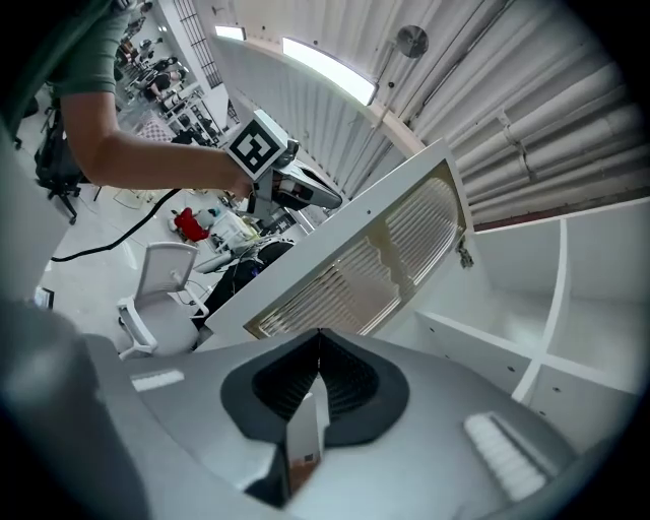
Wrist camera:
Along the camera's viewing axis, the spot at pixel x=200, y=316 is 102.0 centimetres out.
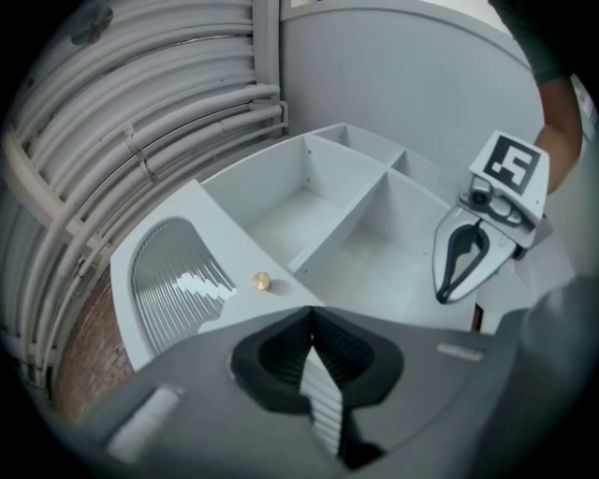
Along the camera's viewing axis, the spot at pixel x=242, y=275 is 17.1 centimetres out.
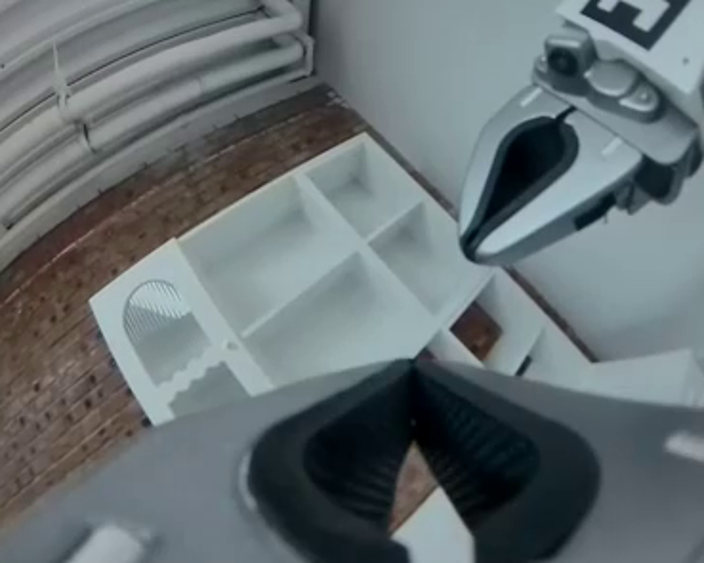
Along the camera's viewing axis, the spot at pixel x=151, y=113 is 90.2 centimetres out.
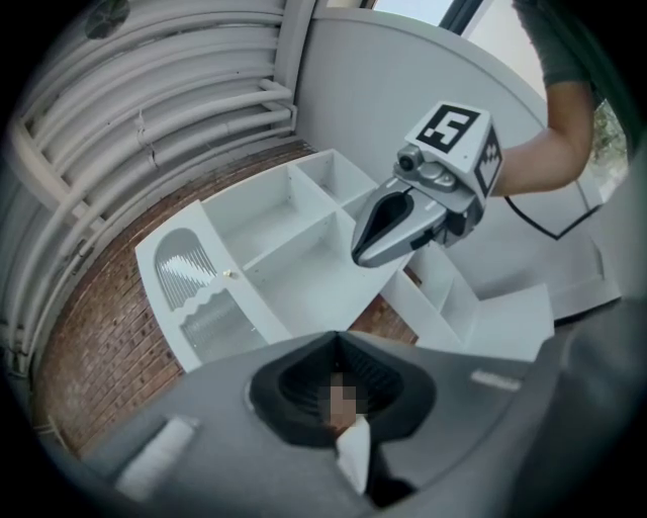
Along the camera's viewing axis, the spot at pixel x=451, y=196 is 11.5 centimetres out.
